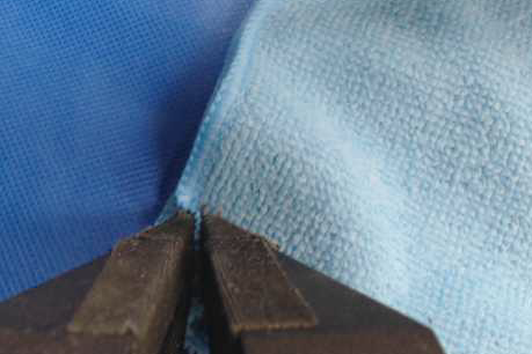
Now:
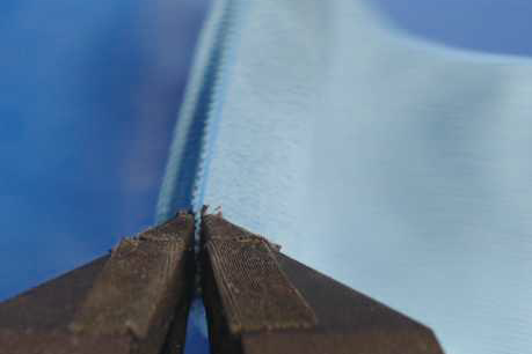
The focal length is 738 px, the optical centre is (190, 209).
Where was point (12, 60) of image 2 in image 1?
out of view
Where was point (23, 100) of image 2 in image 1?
out of view
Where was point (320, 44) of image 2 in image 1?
out of view
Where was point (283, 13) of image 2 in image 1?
out of view
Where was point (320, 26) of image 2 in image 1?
out of view
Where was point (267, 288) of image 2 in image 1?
on the gripper
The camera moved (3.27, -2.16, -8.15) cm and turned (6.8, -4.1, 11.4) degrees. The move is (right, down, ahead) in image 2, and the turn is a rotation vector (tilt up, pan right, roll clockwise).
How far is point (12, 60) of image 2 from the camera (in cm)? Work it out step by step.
Match in image 1: out of view, so can't triangulate
Depth by eye: about 29.8 cm
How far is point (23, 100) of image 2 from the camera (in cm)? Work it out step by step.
Match in image 1: out of view, so can't triangulate
Depth by eye: about 28.8 cm
